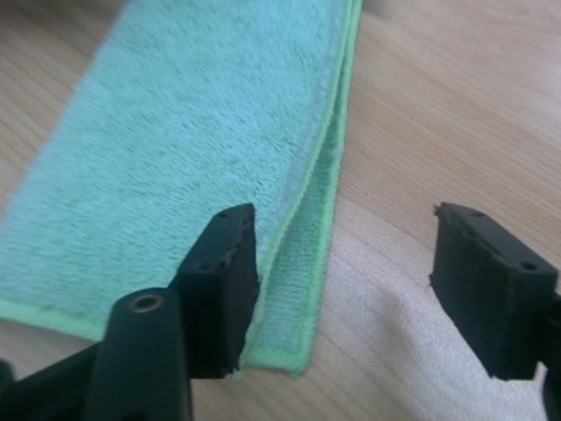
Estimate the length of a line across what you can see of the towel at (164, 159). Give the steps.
Real size ≈ 13.4 cm
Edges: (49, 141), (336, 188)
Size in pixels = √((336 − 49)² + (188 − 141)²) = 291 px
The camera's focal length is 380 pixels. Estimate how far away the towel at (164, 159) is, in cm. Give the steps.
Depth = focal length × real size ÷ size in pixels = 380 × 13.4 ÷ 291 = 17.5 cm
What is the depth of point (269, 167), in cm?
16.3
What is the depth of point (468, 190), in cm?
15.8
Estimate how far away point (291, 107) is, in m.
0.18
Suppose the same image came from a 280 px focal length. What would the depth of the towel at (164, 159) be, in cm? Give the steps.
Depth = focal length × real size ÷ size in pixels = 280 × 13.4 ÷ 291 = 12.9 cm
